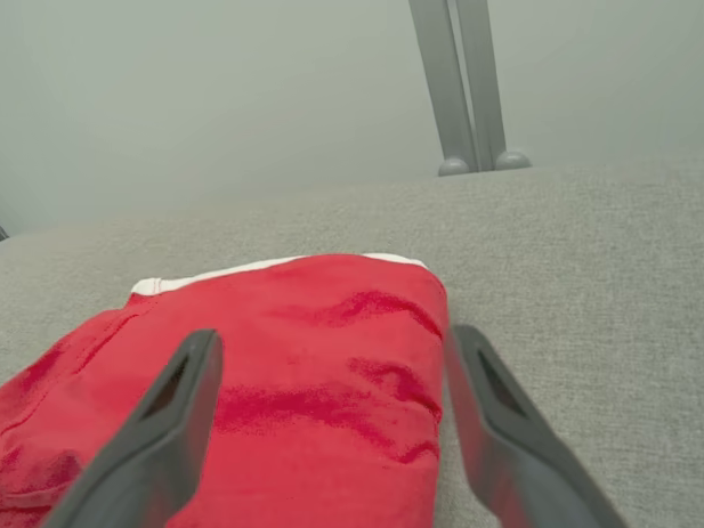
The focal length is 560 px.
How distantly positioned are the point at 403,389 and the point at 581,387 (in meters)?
0.070

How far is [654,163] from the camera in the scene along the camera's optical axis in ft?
1.166

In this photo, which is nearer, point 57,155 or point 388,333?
point 388,333

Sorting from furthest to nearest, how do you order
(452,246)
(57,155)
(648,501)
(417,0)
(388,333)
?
(57,155) > (417,0) > (452,246) > (388,333) > (648,501)

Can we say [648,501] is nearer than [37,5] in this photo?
Yes

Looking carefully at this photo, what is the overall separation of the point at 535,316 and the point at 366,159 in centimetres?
53.6

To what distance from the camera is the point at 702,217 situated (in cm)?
28.6

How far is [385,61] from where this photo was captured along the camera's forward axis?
67.4 cm

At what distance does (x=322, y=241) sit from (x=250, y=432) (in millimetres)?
194

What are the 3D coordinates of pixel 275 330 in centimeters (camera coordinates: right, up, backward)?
(-3.0, -2.7, -22.5)

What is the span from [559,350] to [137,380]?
171 millimetres

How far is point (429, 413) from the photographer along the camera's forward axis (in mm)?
203

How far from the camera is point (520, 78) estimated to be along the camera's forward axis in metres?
0.635

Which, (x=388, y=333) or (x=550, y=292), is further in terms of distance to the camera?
(x=550, y=292)

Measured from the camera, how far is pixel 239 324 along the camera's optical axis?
23.2 centimetres

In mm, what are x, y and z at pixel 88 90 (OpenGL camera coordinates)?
(-404, 268, -857)

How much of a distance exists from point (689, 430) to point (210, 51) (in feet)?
2.330

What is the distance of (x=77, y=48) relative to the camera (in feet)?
2.658

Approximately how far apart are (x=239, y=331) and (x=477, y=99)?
0.523 meters

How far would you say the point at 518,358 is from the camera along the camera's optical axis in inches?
9.38

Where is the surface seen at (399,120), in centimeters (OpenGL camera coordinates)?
(6.0, 17.7, -71.5)

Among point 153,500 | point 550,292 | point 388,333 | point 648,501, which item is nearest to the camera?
point 153,500

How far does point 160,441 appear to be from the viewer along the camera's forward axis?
0.077 meters
